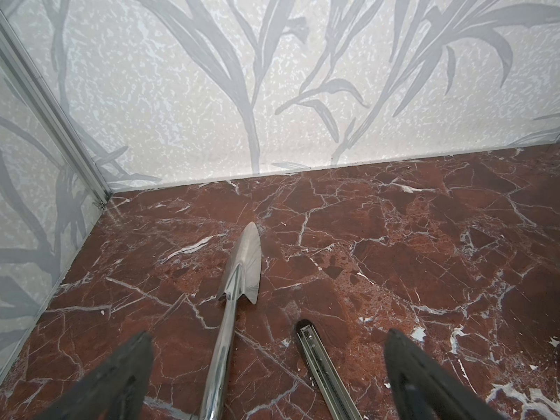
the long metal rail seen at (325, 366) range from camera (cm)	27.1
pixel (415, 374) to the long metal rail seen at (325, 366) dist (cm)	22.9
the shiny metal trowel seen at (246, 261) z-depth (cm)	37.9
